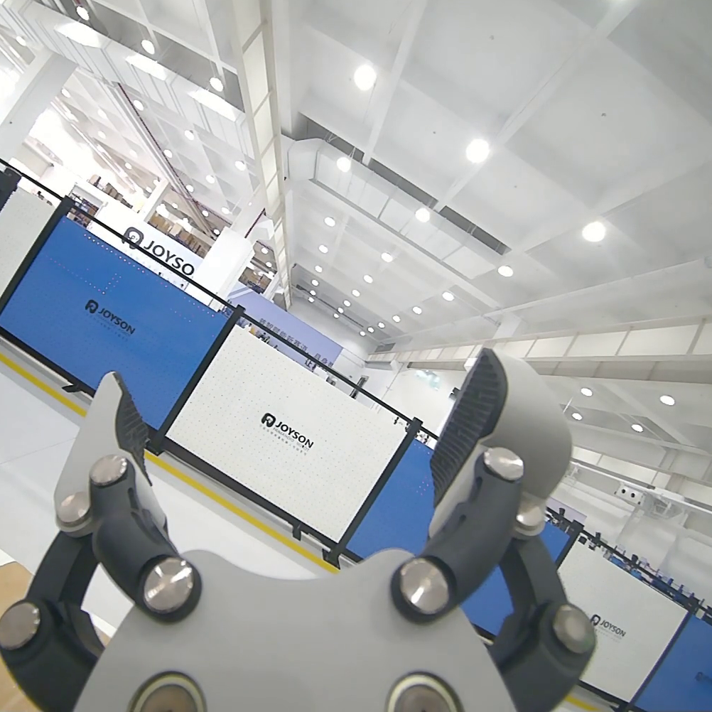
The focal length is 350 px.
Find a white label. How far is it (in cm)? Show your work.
Location: (270, 423)
Edge pixels: (201, 379), (373, 485)
Size in the image = √((373 − 201)² + (485 − 379)²) = 202 px
Real size ≈ 135.3 cm
Depth = focal length × real size ÷ size in the image = 350 × 135.3 ÷ 202 = 234.4 cm
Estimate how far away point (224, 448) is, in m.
2.289
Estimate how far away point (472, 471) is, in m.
0.074
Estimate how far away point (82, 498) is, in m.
0.082
